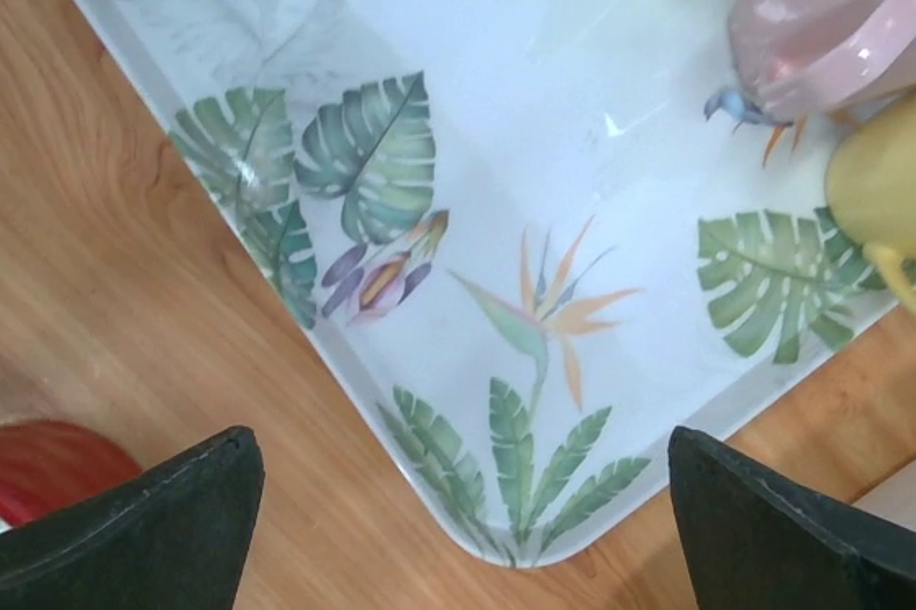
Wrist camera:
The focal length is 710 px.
The left/right gap between the gripper fingers and the tray at pixel [561, 264] measures 1.7 inches to the right.
The approach depth from the fingertips to the tray at pixel [561, 264] is about 5.4 inches.
